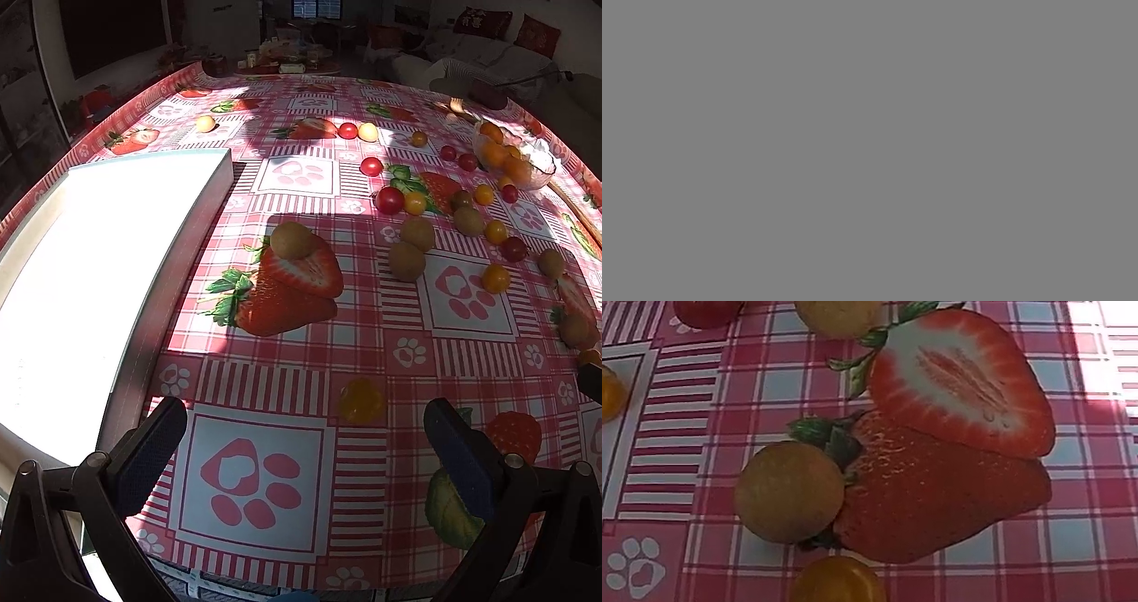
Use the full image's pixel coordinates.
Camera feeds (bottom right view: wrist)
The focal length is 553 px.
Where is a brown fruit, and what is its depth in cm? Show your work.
Pixel: (790, 490)
Endpoints: (750, 531), (826, 455)
Size in the image = sqrt((826 - 750)**2 + (531 - 455)**2) = 107 px
Physical size ~ 2.6 cm
Distance = focal length * physical size / size in the image = 553 * 2.6 / 107 = 13.4 cm
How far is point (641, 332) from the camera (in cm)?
18.8
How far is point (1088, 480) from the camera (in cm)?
14.0
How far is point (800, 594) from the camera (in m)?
0.121
